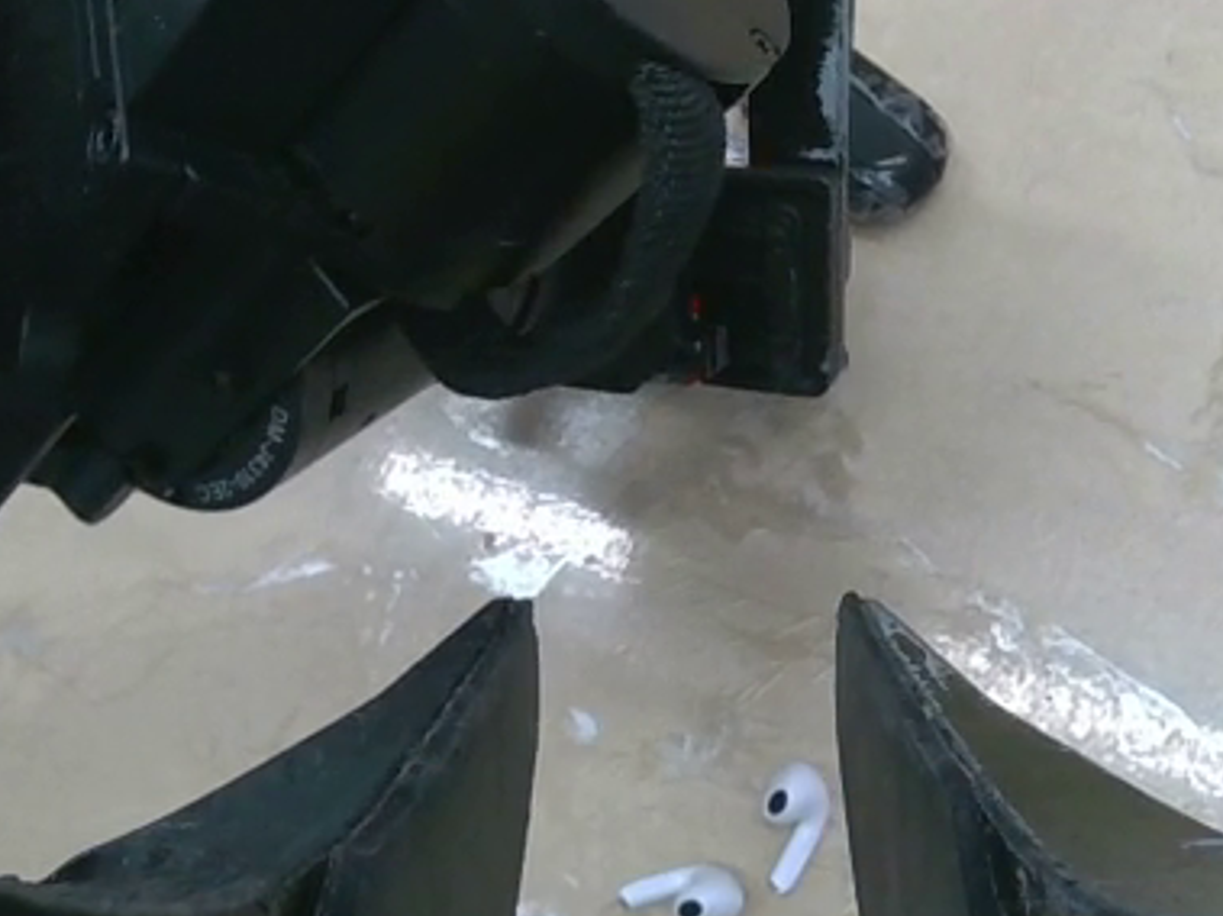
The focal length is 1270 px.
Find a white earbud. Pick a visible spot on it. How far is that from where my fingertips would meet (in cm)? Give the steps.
Where the fingertips would meet: at (681, 627), depth ≈ 14.9 cm
White earbud: at (801, 801), depth ≈ 31.1 cm
Ahead = object depth - fingertip depth = 31.1 - 14.9 = 16.2 cm
Right of the fingertips ≈ 2.8 cm
Down from the fingertips ≈ 6.2 cm
Straight-line distance = √(ahead² + right² + down²) = √(16.2² + 2.8² + 6.2²) = 17.6 cm
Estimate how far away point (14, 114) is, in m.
0.164
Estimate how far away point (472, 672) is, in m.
0.115
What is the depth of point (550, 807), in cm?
33.5
